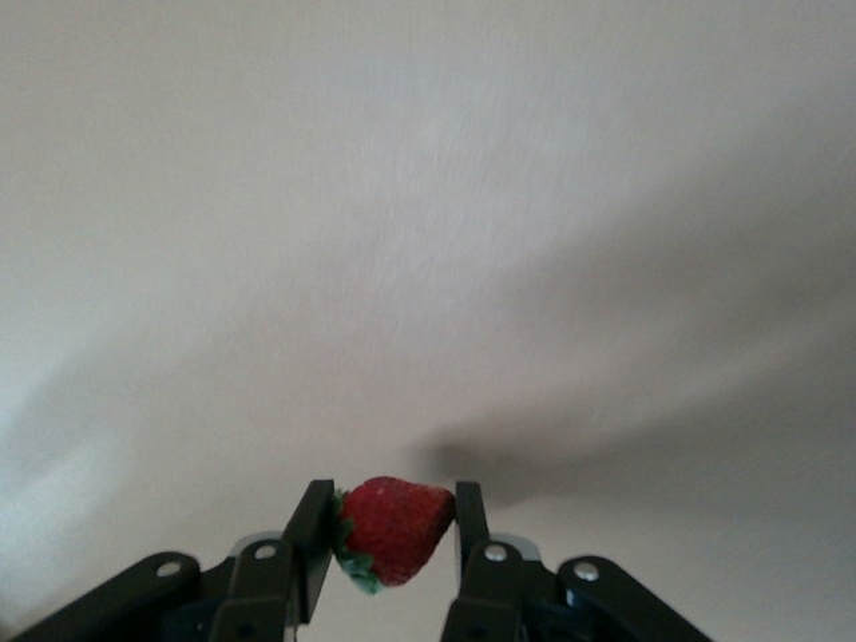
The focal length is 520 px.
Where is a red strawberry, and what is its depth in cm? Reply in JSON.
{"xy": [393, 520], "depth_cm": 13.6}
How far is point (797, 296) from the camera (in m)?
0.145
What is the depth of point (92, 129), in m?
0.220
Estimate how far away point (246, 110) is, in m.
0.193
